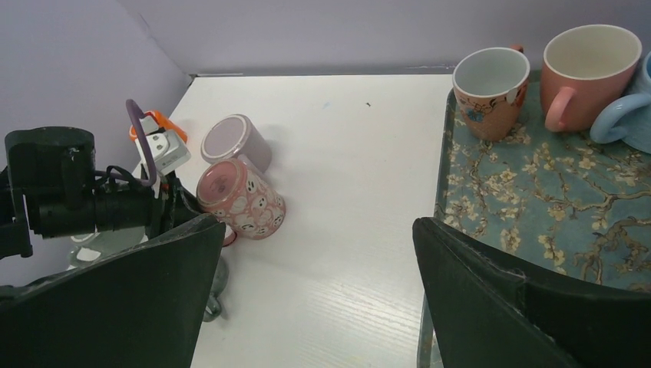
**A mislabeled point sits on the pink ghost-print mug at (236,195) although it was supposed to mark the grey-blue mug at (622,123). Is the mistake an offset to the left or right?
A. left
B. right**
A. left

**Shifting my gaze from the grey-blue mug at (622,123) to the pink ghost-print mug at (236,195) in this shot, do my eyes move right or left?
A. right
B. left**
B. left

